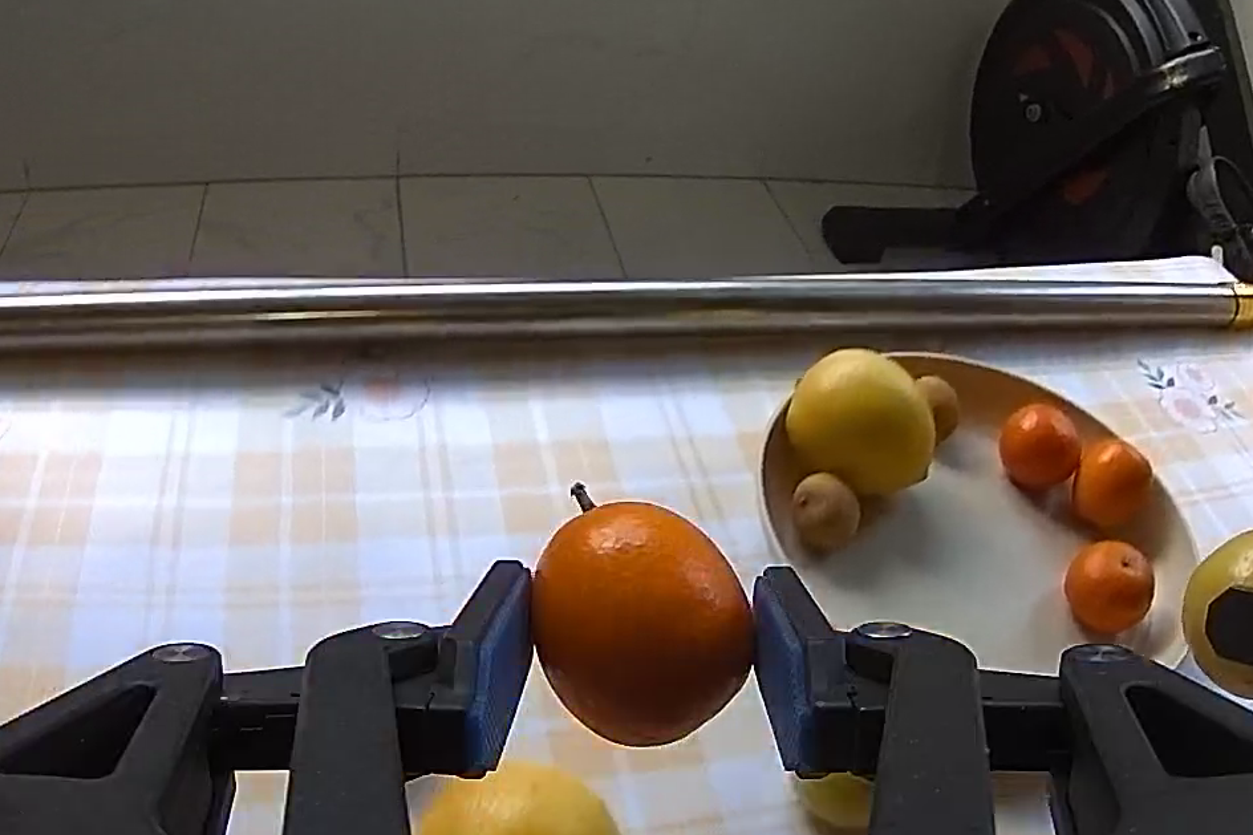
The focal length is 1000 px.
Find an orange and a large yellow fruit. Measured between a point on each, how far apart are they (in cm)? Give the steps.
Orange: pixel (644, 620), depth ≈ 13.0 cm
Large yellow fruit: pixel (518, 817), depth ≈ 22.8 cm
Difference in the image plane ≈ 8.5 cm
Depth difference = 22.8 - 13.0 = 9.8 cm
Straight-line distance = √(difference in the image plane² + depth difference²) = √(8.5² + 9.8²) = 13.0 cm
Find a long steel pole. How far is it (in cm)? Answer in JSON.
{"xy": [458, 312], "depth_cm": 43.7}
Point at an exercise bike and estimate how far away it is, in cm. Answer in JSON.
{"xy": [1122, 93], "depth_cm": 114.7}
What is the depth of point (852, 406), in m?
0.377
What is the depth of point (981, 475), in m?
0.423
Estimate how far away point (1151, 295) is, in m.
0.543
